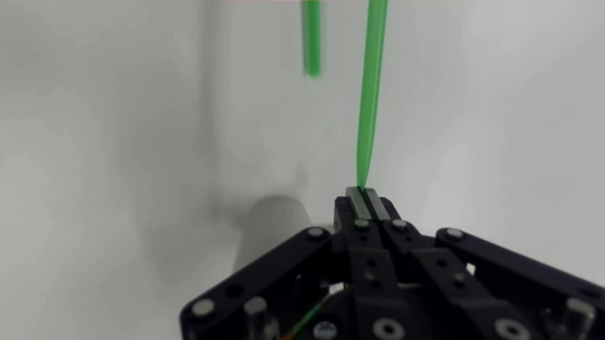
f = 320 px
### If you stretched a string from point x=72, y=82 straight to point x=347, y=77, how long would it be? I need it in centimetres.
Around 19.6 cm

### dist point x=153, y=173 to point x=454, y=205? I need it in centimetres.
Around 28.9 cm

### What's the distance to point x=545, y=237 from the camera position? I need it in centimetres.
Around 37.2 cm

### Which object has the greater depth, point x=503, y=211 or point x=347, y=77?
Point x=503, y=211

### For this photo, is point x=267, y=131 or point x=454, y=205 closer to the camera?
Point x=267, y=131

